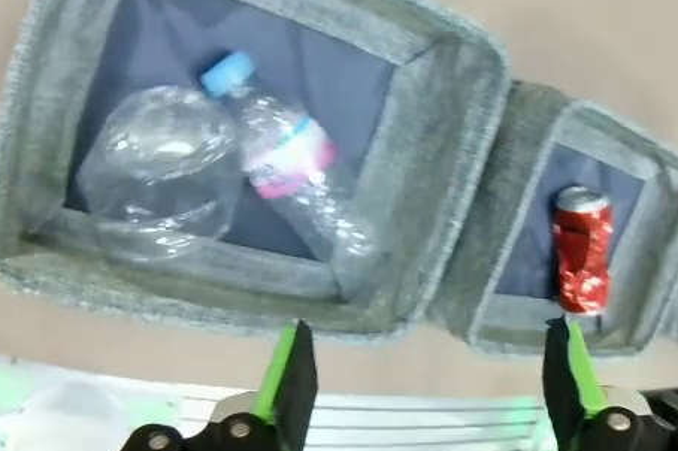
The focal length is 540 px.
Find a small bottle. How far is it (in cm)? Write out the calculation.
Location: (291, 168)
Edges: (257, 191), (329, 141)
Apparent span = sqrt((329 - 257)**2 + (191 - 141)**2) = 88 px
Real span ~ 5.6 cm
Distance from the camera = focal length * real span / apparent span = 540 * 5.6 / 88 = 34.4 cm
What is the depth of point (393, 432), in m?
0.70
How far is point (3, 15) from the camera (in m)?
0.26
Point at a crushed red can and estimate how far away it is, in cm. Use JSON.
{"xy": [583, 227], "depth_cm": 48.9}
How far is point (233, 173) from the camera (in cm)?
34.9
